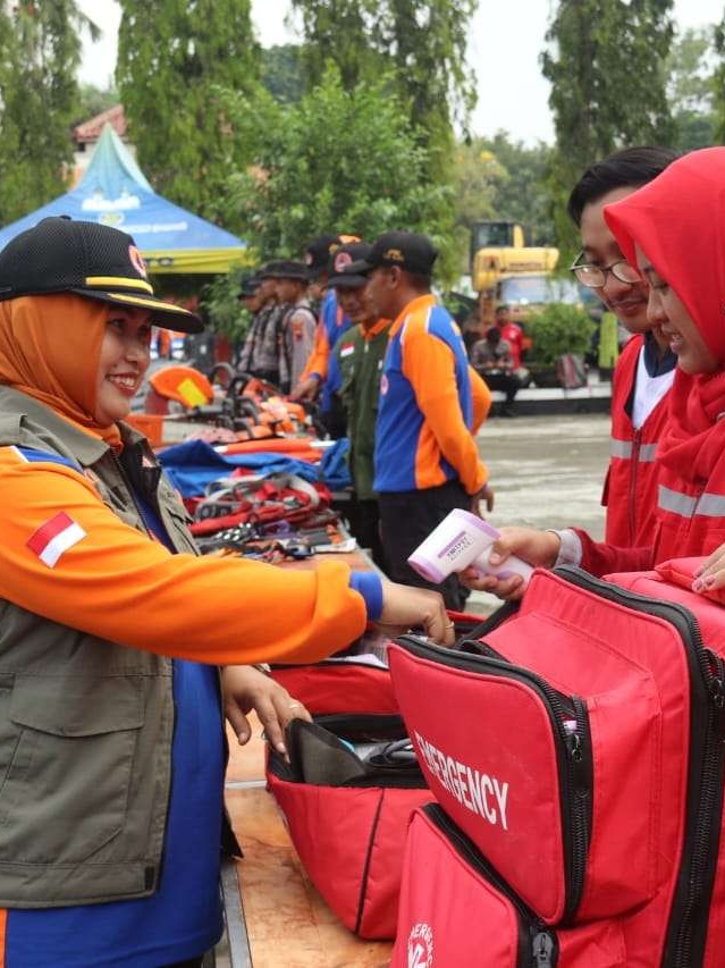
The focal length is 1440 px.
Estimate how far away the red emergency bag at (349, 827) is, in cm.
209.8
